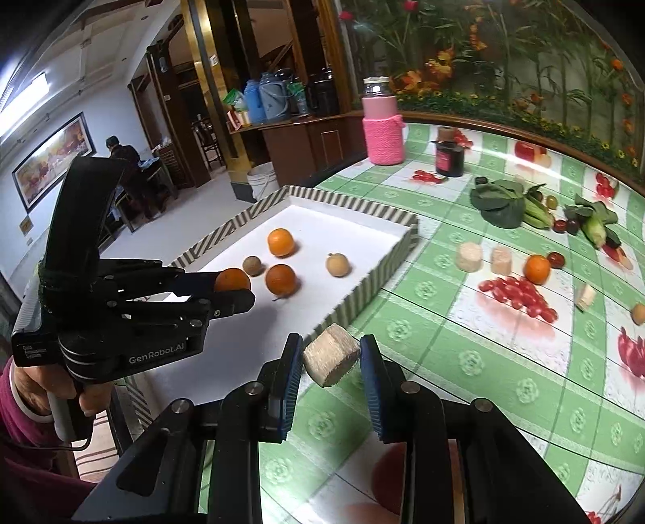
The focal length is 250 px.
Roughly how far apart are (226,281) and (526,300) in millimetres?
279

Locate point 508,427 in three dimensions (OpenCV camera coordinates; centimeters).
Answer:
(5.2, 4.4, 4.8)

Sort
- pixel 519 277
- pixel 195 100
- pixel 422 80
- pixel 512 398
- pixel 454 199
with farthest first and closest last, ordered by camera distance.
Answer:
pixel 195 100 > pixel 422 80 > pixel 454 199 > pixel 519 277 > pixel 512 398

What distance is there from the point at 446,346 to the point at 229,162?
96.59 inches

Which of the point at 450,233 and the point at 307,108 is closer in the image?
the point at 450,233

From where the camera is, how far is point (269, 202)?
1.179 ft

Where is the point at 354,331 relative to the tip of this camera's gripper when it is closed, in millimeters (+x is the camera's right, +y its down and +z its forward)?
(20, 10, 79)

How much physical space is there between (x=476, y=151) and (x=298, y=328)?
1.740 ft

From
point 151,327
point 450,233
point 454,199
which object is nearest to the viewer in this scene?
point 151,327

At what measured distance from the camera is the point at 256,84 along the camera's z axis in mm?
1236

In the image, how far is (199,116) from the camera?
3.326 metres

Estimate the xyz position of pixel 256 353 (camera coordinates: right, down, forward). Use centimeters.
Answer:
(-6.5, 6.7, 20.6)

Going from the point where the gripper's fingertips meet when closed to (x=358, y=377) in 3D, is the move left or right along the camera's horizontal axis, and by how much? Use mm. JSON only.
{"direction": "right", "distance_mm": 21}

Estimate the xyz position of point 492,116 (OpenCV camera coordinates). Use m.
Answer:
(0.789, -0.780, 0.811)

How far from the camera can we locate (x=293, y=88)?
125.4 centimetres

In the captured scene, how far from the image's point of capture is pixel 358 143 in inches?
52.36

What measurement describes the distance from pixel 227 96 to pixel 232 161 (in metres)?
0.710

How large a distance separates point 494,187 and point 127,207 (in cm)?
411.1

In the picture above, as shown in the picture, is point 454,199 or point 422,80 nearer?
point 454,199

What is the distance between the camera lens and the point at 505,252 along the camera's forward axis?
0.215 m

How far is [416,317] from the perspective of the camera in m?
0.208

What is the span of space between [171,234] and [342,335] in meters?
2.687

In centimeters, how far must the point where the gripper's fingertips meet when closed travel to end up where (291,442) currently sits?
8.8

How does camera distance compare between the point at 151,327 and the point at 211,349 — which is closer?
the point at 151,327

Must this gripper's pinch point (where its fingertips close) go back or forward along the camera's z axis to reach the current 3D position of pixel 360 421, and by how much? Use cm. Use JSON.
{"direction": "forward", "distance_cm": 2.3}

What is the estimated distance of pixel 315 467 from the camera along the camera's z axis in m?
0.132

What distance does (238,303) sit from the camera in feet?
0.578
